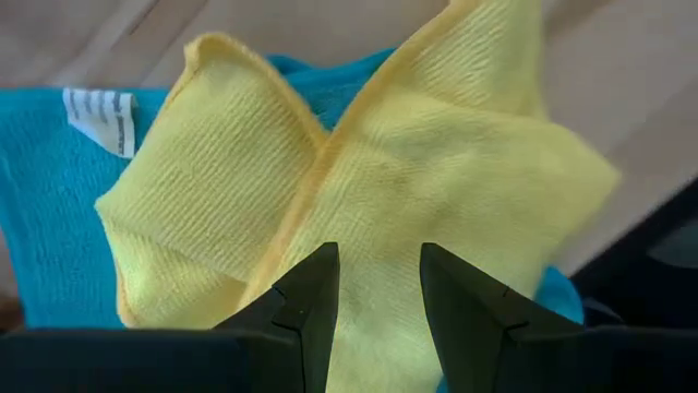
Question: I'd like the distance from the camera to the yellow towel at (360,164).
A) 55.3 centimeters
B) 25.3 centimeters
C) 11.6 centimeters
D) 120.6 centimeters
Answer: C)

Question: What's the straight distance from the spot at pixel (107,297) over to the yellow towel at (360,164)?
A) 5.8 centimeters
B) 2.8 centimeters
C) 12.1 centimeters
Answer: C)

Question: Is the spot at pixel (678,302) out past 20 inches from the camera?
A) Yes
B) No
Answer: B)

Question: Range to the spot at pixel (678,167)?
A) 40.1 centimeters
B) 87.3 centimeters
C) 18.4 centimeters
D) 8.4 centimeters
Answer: C)

